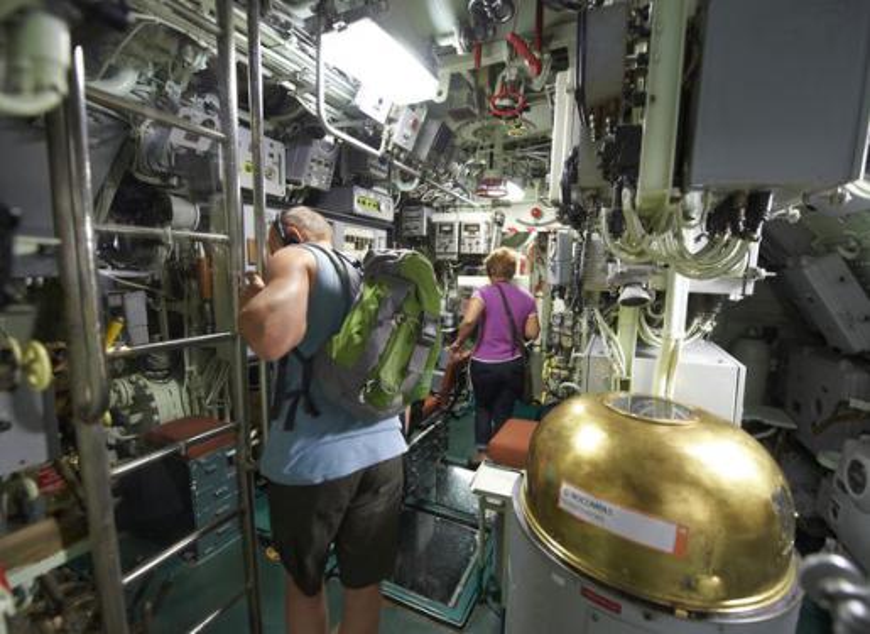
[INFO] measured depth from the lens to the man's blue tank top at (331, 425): 1.37 metres
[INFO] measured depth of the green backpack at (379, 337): 1.35 metres
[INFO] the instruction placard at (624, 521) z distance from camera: 0.98 metres
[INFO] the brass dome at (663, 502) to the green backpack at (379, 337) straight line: 0.81 metres
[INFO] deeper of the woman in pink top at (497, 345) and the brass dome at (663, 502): the woman in pink top
